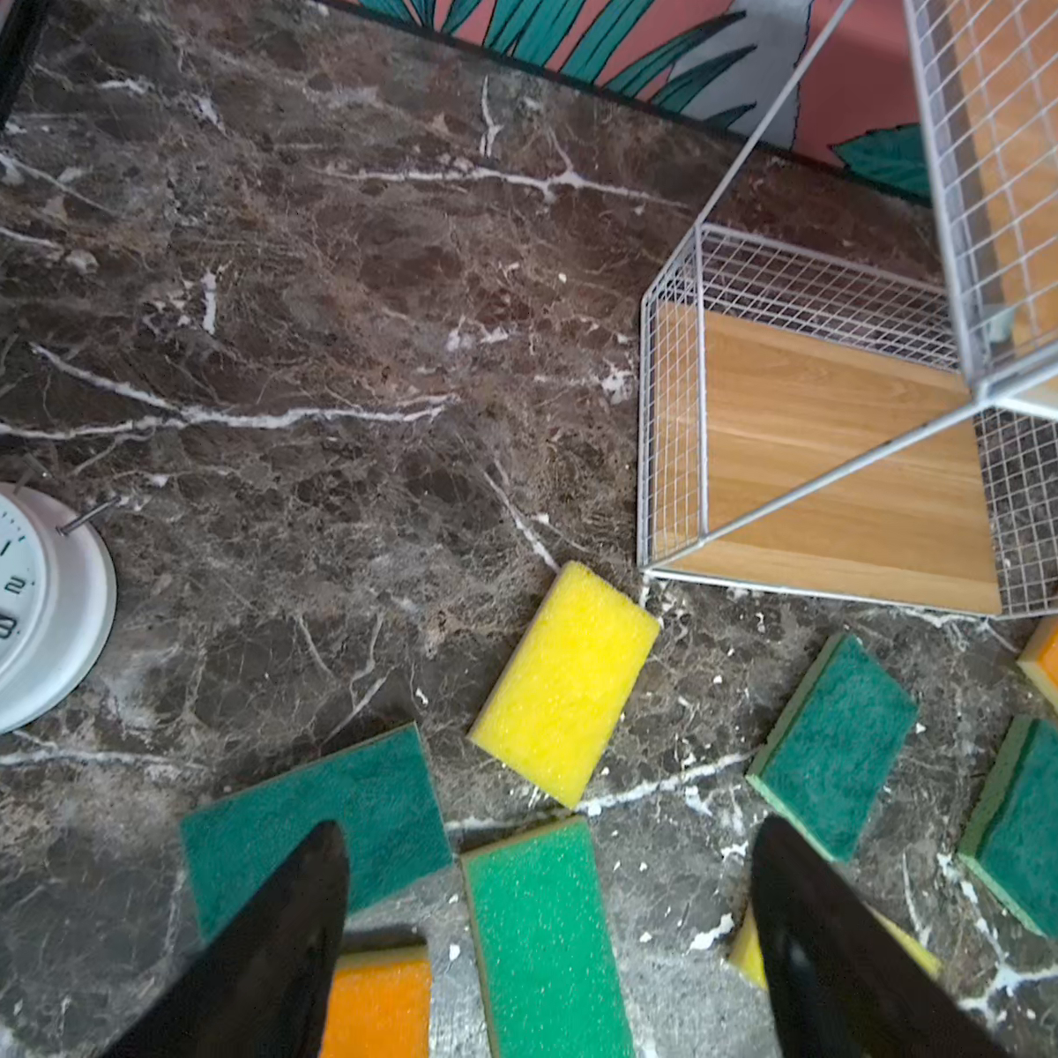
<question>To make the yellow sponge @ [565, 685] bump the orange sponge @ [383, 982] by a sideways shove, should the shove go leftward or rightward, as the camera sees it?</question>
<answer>Leftward.</answer>
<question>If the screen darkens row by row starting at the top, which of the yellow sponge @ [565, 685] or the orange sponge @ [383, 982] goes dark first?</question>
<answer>The yellow sponge.</answer>
